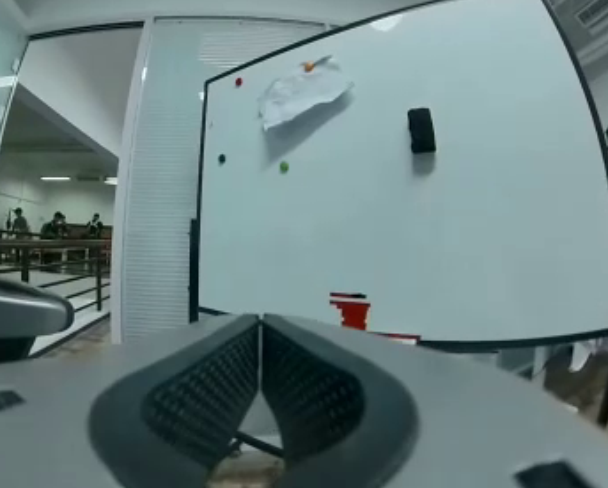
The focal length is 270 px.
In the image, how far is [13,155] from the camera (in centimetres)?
284.6

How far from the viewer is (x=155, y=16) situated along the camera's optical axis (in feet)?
3.476

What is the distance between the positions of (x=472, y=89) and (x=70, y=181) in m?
4.943

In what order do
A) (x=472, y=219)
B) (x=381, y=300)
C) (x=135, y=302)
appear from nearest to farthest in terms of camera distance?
(x=472, y=219), (x=381, y=300), (x=135, y=302)

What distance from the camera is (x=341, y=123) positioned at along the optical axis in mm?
679

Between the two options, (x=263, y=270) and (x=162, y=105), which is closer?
(x=263, y=270)

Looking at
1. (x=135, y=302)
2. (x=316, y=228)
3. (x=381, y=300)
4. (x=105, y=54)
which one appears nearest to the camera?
(x=381, y=300)

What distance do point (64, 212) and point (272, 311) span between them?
440.9 cm

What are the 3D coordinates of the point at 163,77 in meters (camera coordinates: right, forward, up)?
(-0.738, 1.110, 0.875)

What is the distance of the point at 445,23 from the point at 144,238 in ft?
4.532

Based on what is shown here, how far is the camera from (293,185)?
2.436 feet

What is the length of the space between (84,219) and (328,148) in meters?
4.236

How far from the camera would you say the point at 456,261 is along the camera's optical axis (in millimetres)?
576

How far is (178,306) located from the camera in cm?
113.6

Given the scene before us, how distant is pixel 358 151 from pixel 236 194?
1.328 ft

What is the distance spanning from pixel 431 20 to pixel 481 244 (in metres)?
0.598

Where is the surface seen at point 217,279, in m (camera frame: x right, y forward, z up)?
(-0.281, 0.856, -0.123)

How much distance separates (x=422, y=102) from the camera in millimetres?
589

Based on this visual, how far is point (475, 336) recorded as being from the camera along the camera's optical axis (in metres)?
0.556

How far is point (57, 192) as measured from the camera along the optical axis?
3146 mm

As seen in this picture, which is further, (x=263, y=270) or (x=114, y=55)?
(x=114, y=55)

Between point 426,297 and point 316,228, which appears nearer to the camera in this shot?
point 426,297

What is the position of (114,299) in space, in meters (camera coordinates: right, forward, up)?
(-0.837, 1.039, -0.286)
